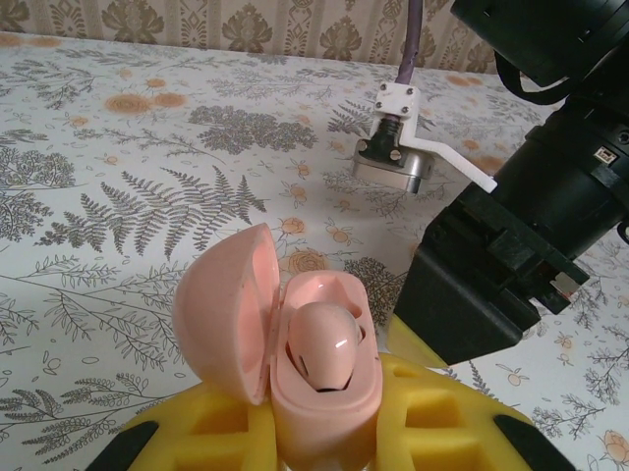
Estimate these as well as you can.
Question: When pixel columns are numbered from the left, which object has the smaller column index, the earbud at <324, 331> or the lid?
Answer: The lid

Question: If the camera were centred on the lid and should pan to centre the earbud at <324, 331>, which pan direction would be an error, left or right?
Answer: Left

